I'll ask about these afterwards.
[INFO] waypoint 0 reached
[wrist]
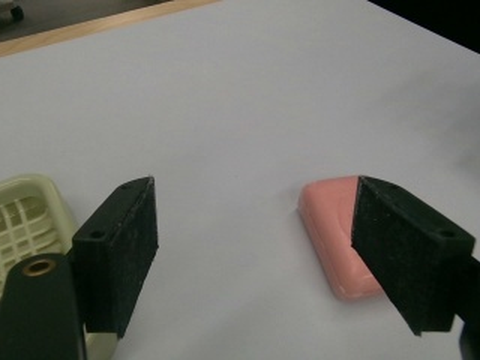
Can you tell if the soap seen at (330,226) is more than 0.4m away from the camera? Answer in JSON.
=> {"estimate": false}
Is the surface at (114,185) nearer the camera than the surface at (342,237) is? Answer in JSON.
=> {"estimate": false}
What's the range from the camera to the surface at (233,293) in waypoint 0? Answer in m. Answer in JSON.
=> {"estimate_m": 0.198}
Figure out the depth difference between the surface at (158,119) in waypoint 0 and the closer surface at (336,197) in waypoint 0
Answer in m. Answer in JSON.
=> {"estimate_m": 0.072}
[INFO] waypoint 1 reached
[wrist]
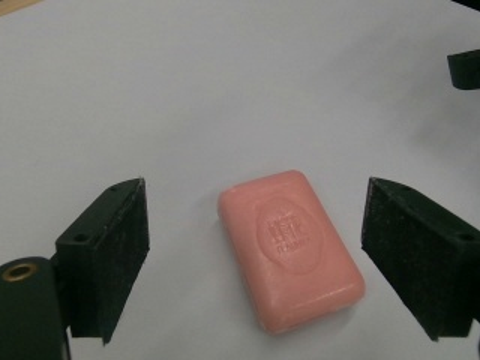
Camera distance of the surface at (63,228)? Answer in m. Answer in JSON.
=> {"estimate_m": 0.190}
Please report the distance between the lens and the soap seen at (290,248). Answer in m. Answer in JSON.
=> {"estimate_m": 0.160}
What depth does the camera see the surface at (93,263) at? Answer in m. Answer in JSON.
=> {"estimate_m": 0.065}
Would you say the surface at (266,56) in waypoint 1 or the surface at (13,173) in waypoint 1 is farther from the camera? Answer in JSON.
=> {"estimate": "surface at (266,56) in waypoint 1"}
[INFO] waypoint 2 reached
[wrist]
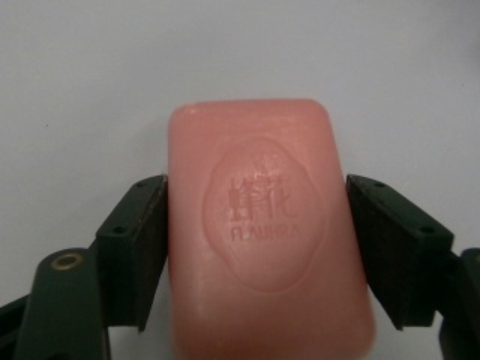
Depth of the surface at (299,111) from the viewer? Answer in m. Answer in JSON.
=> {"estimate_m": 0.094}
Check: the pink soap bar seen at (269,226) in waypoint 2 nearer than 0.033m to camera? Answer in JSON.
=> {"estimate": false}
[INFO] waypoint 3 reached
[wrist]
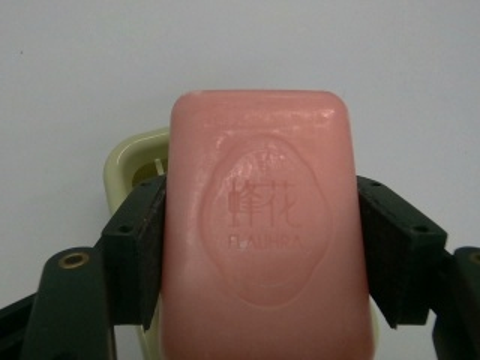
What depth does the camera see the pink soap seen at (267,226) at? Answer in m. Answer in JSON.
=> {"estimate_m": 0.073}
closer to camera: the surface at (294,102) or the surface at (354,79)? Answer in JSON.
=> {"estimate": "surface at (294,102)"}
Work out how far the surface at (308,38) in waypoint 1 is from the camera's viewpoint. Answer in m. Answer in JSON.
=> {"estimate_m": 0.304}
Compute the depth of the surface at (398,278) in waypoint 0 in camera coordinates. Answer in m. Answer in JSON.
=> {"estimate_m": 0.082}
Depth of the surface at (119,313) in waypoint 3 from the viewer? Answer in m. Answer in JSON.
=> {"estimate_m": 0.069}
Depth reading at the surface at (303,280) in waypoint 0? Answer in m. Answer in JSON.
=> {"estimate_m": 0.208}
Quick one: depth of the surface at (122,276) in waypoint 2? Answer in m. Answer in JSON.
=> {"estimate_m": 0.067}
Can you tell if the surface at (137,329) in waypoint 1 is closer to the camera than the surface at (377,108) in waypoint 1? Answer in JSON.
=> {"estimate": true}
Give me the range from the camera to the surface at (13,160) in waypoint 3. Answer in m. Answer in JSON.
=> {"estimate_m": 0.173}
